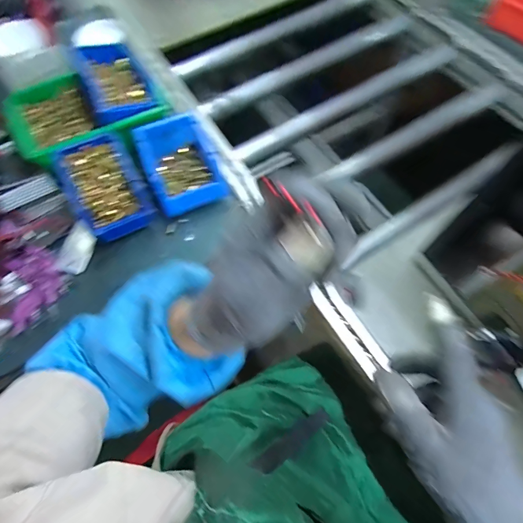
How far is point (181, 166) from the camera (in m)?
0.531
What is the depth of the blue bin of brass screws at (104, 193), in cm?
54.3
